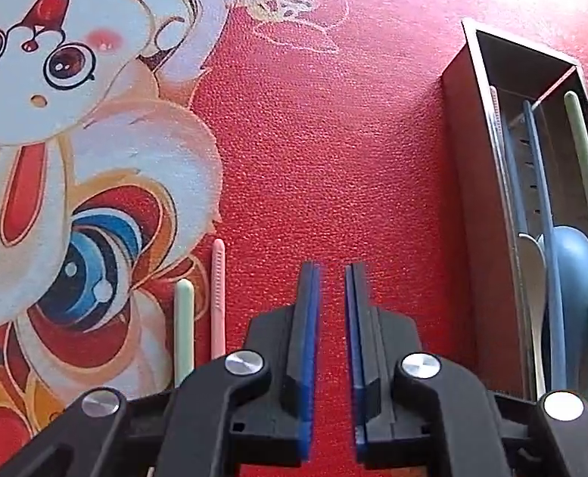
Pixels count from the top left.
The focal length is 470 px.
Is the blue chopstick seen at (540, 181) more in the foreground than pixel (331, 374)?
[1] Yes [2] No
[2] No
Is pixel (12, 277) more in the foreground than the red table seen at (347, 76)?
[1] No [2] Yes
[2] Yes
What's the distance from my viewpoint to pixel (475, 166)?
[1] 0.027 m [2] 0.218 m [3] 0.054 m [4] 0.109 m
[2] 0.218 m
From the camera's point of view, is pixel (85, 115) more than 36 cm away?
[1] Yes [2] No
[2] No
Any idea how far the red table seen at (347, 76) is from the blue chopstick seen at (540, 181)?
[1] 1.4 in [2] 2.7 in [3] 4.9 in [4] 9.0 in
[3] 4.9 in
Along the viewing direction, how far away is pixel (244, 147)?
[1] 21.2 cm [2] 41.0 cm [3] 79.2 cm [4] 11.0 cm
[1] 21.2 cm
